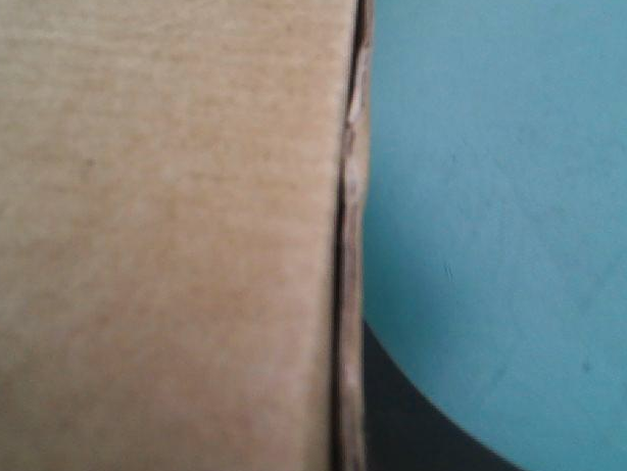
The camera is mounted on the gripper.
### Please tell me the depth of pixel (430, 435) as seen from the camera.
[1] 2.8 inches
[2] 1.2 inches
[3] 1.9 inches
1

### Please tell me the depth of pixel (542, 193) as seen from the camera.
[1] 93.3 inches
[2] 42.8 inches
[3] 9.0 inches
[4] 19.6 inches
3

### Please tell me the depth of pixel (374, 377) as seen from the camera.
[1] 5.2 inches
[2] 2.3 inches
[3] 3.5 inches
3

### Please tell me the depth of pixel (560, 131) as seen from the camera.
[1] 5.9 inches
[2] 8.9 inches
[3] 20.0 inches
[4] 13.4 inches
2

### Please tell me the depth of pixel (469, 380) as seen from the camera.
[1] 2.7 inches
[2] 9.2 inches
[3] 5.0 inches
2

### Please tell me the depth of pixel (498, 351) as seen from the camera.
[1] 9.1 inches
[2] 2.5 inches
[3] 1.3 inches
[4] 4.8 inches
1

